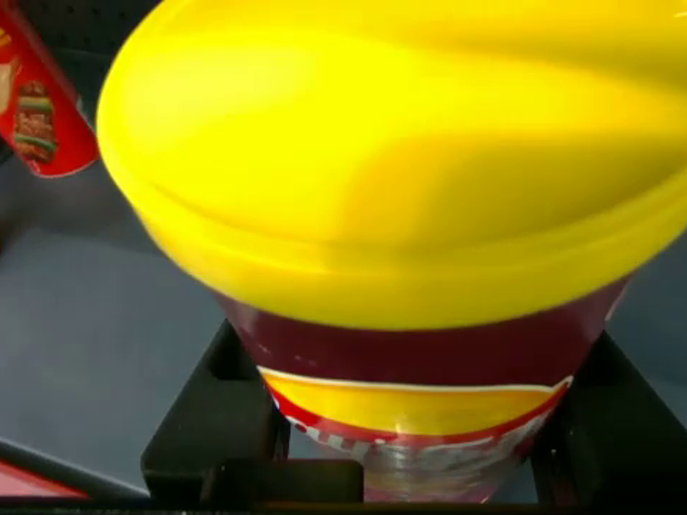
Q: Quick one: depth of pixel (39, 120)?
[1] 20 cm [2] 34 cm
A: 2
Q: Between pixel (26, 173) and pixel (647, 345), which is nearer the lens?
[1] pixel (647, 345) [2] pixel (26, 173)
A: 1
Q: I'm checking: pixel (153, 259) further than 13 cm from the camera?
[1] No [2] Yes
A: 2
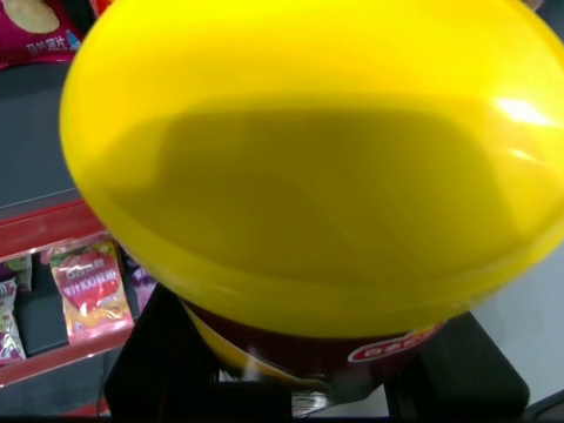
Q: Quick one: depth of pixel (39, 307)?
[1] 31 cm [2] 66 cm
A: 2
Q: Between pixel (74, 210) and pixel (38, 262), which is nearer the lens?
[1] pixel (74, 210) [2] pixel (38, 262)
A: 1
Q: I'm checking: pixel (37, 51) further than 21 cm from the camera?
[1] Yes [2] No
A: 1
